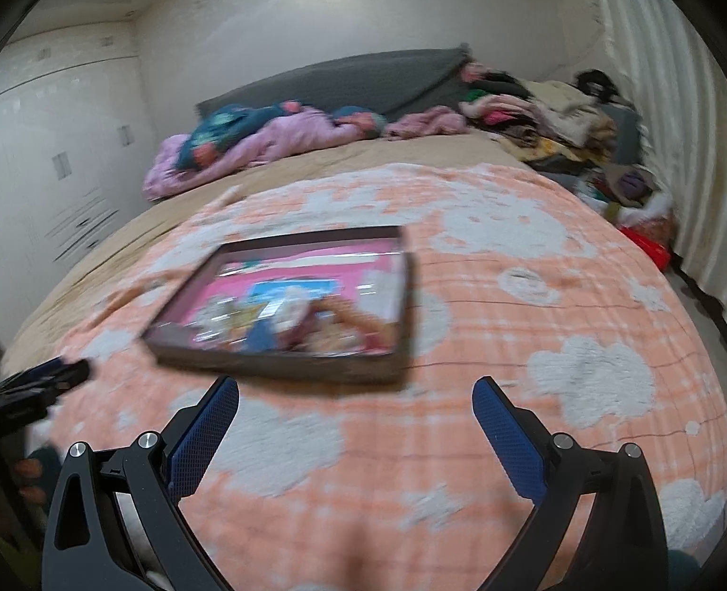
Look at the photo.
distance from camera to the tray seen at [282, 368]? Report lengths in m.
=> 0.240
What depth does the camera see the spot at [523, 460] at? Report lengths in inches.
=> 2.6
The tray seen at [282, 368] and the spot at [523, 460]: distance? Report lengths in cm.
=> 21.1
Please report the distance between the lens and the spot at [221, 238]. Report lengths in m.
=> 0.564
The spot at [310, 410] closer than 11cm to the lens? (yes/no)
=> No.
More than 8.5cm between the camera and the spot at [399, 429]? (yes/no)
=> Yes.
